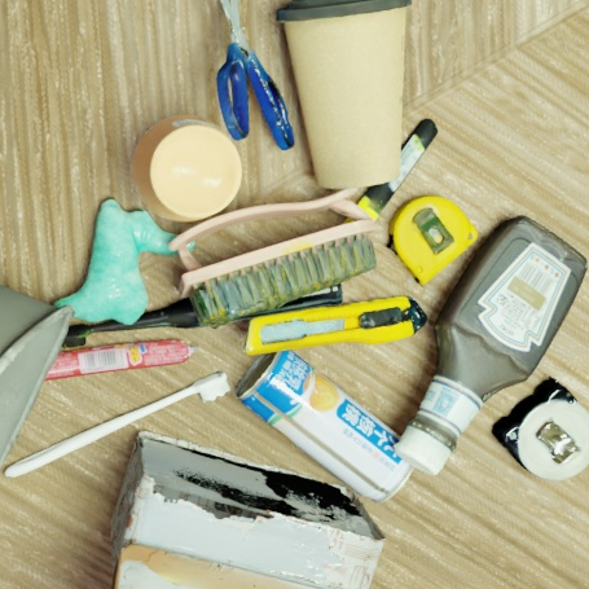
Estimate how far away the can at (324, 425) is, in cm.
87.6
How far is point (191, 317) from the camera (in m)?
0.859
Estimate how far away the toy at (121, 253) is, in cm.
85.5
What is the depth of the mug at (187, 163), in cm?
80.8
